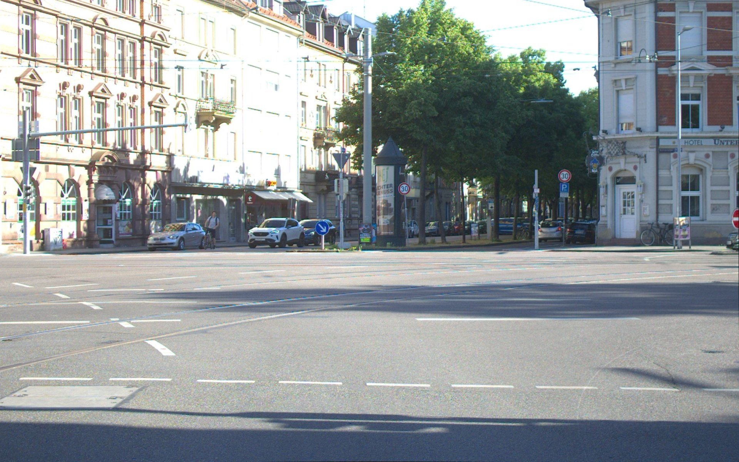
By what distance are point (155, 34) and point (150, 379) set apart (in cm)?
6454

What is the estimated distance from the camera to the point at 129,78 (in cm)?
7072

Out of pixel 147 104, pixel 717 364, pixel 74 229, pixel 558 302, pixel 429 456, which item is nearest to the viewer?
pixel 429 456

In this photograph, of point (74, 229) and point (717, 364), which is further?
point (74, 229)

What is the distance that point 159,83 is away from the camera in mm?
73695

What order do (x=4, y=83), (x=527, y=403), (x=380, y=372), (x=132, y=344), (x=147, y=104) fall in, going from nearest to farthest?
1. (x=527, y=403)
2. (x=380, y=372)
3. (x=132, y=344)
4. (x=4, y=83)
5. (x=147, y=104)

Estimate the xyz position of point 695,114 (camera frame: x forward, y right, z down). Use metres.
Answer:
(63.49, 15.82, -5.35)

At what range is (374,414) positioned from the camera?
9.50 metres

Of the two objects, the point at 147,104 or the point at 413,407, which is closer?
the point at 413,407

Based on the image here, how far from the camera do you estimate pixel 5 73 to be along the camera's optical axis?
58.9 metres

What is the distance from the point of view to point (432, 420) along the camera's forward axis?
9274mm

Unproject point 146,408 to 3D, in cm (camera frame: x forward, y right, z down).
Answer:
(930, -155, 128)

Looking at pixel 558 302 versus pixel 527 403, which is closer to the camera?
pixel 527 403

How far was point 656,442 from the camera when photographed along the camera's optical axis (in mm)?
8618

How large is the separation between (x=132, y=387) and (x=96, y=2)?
59.0 metres

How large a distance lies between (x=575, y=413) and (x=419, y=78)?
57.2 meters

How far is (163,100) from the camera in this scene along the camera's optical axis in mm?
74039

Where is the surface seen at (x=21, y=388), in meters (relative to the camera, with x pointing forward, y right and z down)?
(10.38, -2.72, 1.27)

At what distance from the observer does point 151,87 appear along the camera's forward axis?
240 feet

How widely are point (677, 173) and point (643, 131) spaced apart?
2.46 m

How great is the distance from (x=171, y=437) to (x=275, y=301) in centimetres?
1136

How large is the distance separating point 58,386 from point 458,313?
8.38m

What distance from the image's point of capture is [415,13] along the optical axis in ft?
224
